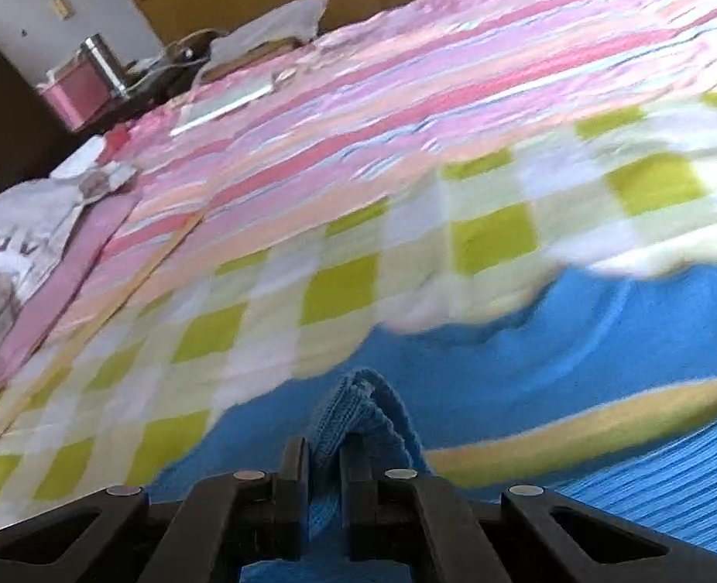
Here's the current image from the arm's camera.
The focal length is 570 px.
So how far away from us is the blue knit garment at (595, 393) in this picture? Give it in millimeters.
The depth of the blue knit garment at (595, 393) is 234 millimeters.
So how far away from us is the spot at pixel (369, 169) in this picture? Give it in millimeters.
The depth of the spot at pixel (369, 169) is 533 millimeters.
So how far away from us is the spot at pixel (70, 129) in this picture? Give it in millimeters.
The depth of the spot at pixel (70, 129) is 1331 millimeters.
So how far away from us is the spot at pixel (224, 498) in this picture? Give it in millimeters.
The depth of the spot at pixel (224, 498) is 85 millimeters.
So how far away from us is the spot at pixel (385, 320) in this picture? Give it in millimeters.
The depth of the spot at pixel (385, 320) is 347 millimeters.
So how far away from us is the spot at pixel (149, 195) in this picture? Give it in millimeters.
The depth of the spot at pixel (149, 195) is 819 millimeters.
